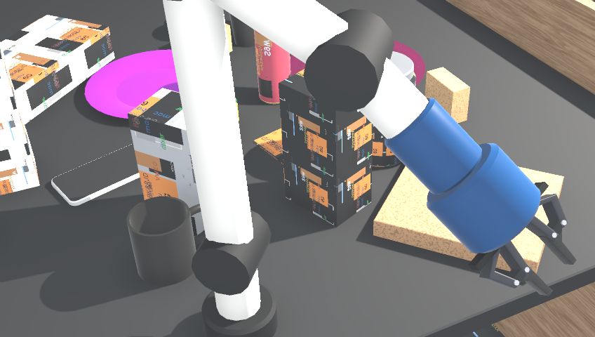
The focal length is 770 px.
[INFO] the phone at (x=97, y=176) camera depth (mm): 1073
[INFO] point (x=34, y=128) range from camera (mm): 1198
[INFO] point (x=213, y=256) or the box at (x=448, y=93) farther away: box at (x=448, y=93)
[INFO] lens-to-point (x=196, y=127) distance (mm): 671
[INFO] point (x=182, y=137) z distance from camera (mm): 885
